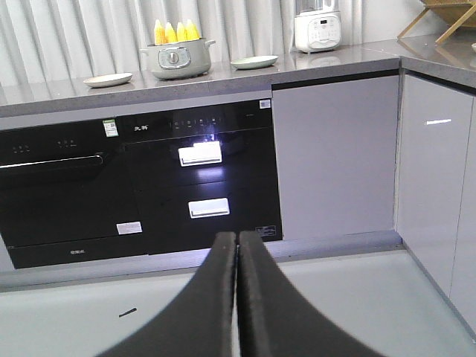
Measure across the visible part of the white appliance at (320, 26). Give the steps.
Real size ≈ 21.2 cm
Edge pixels: (294, 26), (341, 26)
Size in pixels = 341 − 294 = 47 px
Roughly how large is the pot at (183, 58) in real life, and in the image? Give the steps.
Real size ≈ 24.8 cm
Edge pixels: (147, 64), (209, 55)
Size in pixels = √((209 − 147)² + (64 − 55)²) = 63 px
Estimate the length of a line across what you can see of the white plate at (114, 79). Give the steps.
Real size ≈ 18.0 cm
Edge pixels: (85, 83), (131, 77)
Size in pixels = √((131 − 85)² + (83 − 77)²) = 46 px
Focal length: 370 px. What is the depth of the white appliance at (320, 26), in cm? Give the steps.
Distance = focal length × real size ÷ size in pixels = 370 × 21.2 ÷ 47 = 166.9 cm
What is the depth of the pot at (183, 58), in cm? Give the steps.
Distance = focal length × real size ÷ size in pixels = 370 × 24.8 ÷ 63 = 145.7 cm
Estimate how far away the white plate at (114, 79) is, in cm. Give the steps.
Distance = focal length × real size ÷ size in pixels = 370 × 18.0 ÷ 46 = 144.8 cm
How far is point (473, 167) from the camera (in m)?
0.956
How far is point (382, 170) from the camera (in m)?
1.473
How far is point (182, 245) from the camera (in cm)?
162.1
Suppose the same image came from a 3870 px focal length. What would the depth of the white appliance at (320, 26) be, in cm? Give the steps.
Distance = focal length × real size ÷ size in pixels = 3870 × 21.2 ÷ 47 = 1745.6 cm
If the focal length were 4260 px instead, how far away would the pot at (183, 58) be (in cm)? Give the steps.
Distance = focal length × real size ÷ size in pixels = 4260 × 24.8 ÷ 63 = 1677.0 cm
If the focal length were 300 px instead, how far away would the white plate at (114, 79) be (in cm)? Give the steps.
Distance = focal length × real size ÷ size in pixels = 300 × 18.0 ÷ 46 = 117.4 cm
